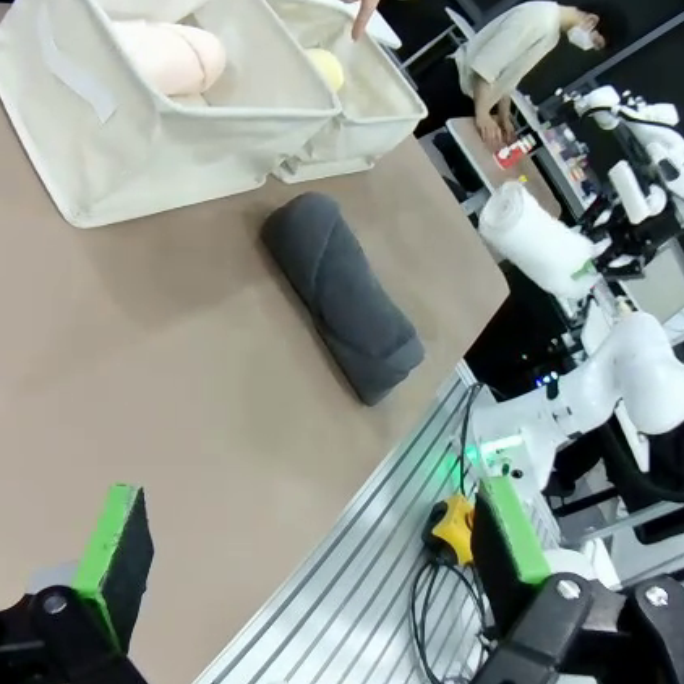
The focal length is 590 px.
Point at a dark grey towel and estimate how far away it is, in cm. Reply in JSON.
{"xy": [371, 339], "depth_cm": 56.3}
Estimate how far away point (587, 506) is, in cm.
236.6
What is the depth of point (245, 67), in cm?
60.8
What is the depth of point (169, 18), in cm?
57.4
